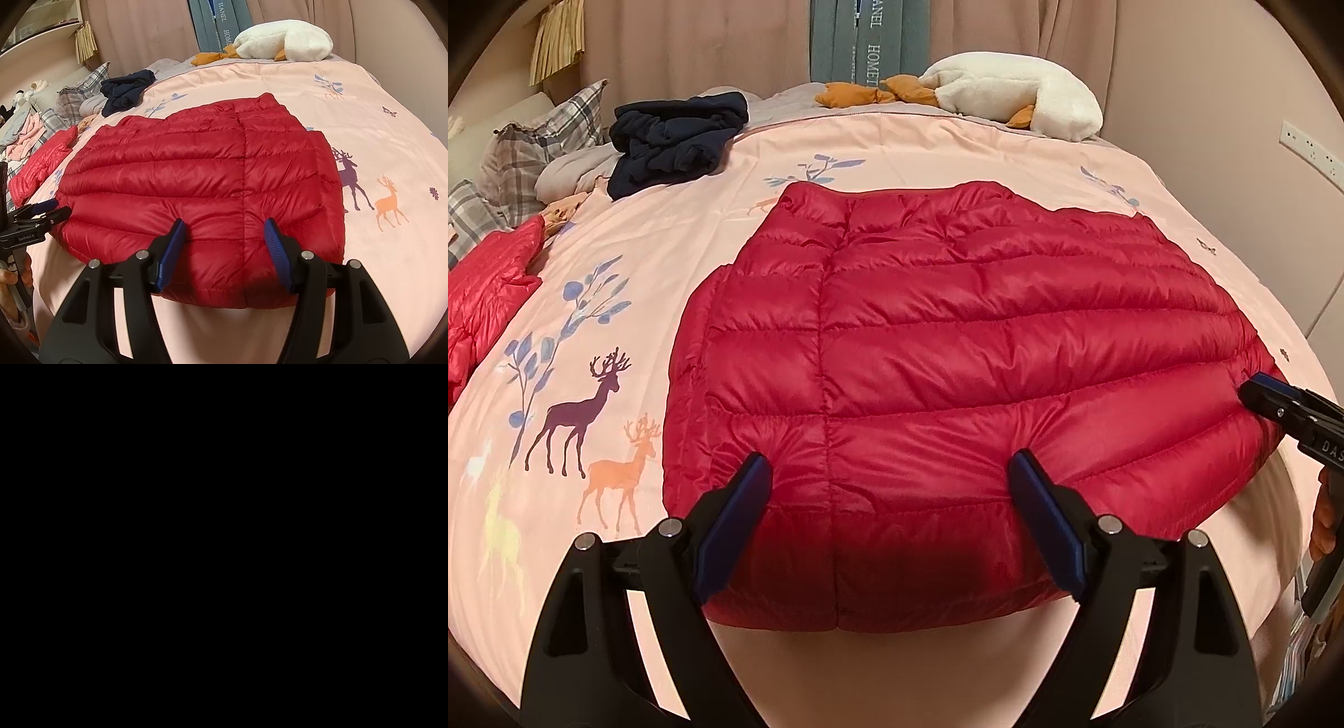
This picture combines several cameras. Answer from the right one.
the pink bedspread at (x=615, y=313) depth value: 10 inches
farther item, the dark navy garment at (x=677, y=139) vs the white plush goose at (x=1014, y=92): the white plush goose
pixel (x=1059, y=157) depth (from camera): 24 inches
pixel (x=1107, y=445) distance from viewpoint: 4 inches
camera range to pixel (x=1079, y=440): 4 inches
